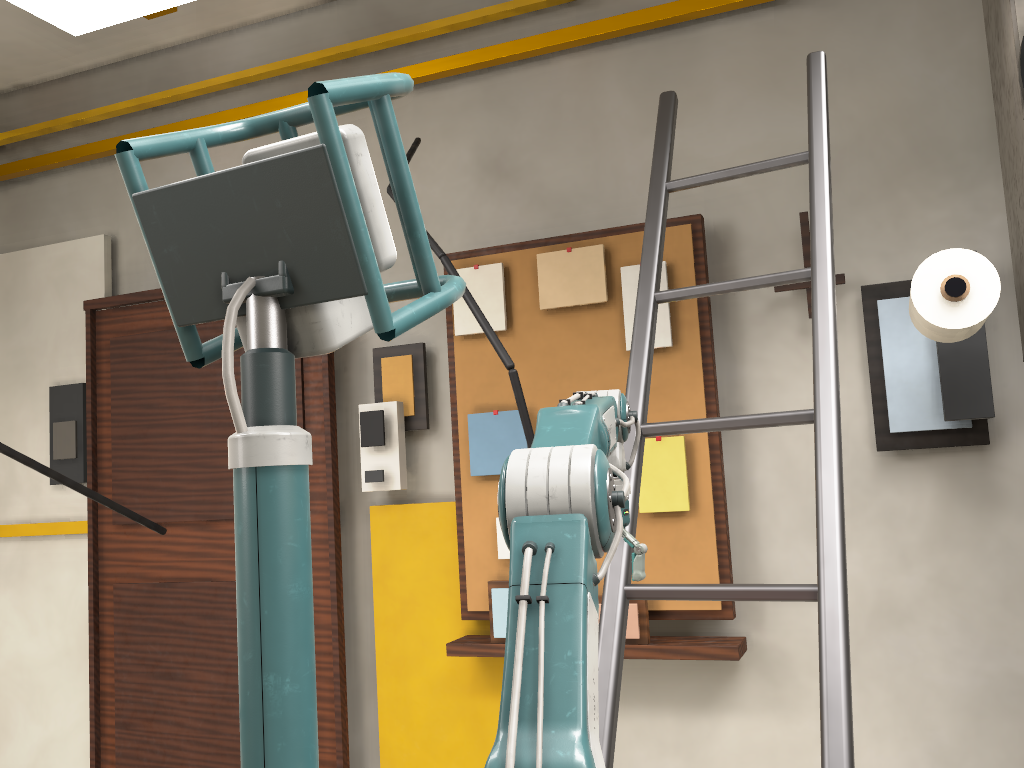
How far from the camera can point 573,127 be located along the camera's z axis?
3162 millimetres

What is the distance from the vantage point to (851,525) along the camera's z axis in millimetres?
2744

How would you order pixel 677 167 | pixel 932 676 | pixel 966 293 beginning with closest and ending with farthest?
pixel 966 293 → pixel 932 676 → pixel 677 167

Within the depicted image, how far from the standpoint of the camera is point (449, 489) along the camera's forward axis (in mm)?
3230

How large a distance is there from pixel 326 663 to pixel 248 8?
2.44 metres

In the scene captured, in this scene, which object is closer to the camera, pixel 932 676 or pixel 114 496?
pixel 932 676

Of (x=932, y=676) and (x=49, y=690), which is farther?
(x=49, y=690)

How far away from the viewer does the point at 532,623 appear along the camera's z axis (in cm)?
73.3

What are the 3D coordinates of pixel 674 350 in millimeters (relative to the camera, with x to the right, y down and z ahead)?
(490, -101, 2842)

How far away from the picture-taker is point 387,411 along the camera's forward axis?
320.7 cm

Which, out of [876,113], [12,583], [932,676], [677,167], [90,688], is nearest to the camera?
[932,676]

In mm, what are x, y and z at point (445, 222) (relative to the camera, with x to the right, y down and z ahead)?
(-234, -568, 3315)

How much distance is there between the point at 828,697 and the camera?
1374mm

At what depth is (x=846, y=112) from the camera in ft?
9.31

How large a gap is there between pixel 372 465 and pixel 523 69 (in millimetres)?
1456

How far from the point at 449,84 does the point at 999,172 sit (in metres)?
1.80

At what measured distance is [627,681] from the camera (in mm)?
2952

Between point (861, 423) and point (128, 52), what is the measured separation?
3.19 metres

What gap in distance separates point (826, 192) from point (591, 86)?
1.41m

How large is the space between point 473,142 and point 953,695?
2288 millimetres

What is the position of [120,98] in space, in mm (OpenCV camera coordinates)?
(-1631, -1190, 3927)

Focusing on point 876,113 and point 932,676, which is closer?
point 932,676

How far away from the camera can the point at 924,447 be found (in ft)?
8.64
